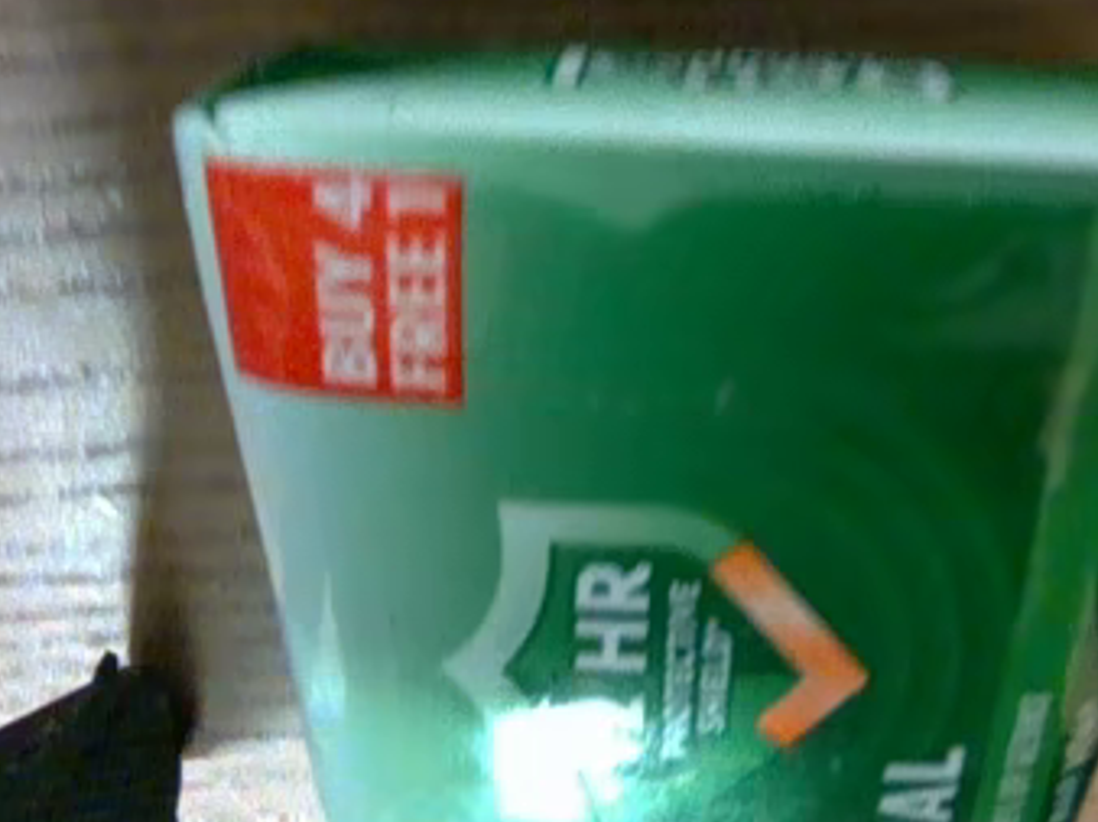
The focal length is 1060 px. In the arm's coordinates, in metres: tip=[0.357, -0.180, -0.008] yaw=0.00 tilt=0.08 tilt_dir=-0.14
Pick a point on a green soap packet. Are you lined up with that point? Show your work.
Green soap packet: at (735, 339)
Going straight down, the gripper lands at: (685, 719)
Gap right in the image ≈ 0.001 m
Gap up in the image ≈ 0.051 m
Image right, in the arm's axes = (cos(yaw), sin(yaw)) = (cos(0.00), sin(0.00)) = (1.000, 0.000)
Image up, in the arm's axes = (-sin(yaw), cos(yaw)) = (0.000, 1.000)
Move = gap right * image right + gap up * image up = 0.001 * (1.000, 0.000) + 0.051 * (0.000, 1.000) = (0.001, 0.051) m
New position = tip + move = (0.357, -0.180) + (0.001, 0.051) = (0.358, -0.129) m
Distance to move = sqrt(0.001^2 + 0.051^2) = 0.051 m
Lined up (within 0.02 m)? 0.051 >= 0.02, so no
